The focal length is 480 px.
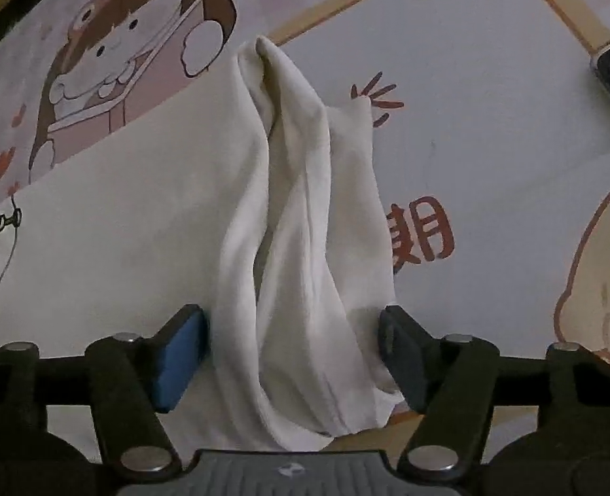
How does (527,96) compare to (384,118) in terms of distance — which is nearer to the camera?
(527,96)

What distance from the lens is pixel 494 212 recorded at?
0.159 meters

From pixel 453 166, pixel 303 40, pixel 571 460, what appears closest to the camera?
pixel 571 460

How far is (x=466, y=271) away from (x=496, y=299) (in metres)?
0.014

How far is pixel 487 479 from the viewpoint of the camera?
5.4 cm

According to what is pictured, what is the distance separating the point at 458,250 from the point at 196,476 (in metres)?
0.128

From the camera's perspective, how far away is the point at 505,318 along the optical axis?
148mm

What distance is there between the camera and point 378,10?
0.211 meters

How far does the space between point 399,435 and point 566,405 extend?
0.257ft

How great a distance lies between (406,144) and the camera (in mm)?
184

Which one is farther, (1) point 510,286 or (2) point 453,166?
(2) point 453,166

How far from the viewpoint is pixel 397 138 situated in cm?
18.6

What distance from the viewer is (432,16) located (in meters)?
0.195

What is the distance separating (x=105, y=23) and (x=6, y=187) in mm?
159

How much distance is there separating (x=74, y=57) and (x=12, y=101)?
10.5 cm

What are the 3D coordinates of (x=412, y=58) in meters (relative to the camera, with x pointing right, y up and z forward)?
(0.047, 0.080, 0.194)

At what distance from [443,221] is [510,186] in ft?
0.089

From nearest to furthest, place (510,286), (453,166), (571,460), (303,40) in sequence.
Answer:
1. (571,460)
2. (510,286)
3. (453,166)
4. (303,40)

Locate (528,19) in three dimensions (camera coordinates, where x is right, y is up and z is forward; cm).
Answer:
(9.4, 9.2, 17.2)

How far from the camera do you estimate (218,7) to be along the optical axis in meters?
0.274

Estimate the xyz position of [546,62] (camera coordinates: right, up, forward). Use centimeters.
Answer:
(9.5, 6.9, 16.3)

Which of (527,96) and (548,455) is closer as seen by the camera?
(548,455)

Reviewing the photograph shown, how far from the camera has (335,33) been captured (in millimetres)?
220
